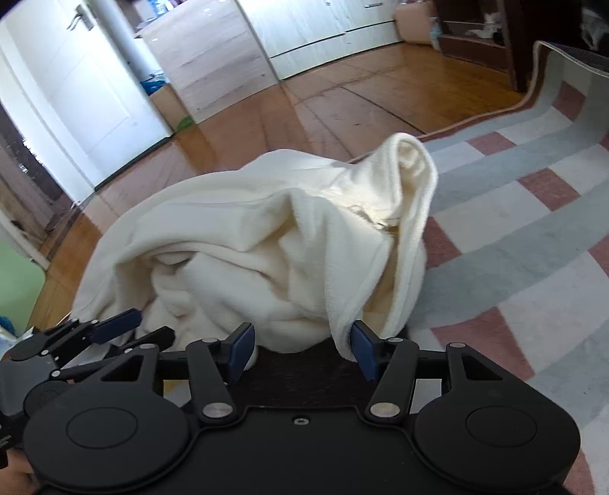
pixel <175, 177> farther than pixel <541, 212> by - 53.9 cm
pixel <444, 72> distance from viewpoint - 59.1 cm
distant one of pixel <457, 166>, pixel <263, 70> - pixel <263, 70>
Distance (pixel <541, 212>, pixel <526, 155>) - 12.1 cm
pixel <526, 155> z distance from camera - 28.7 cm
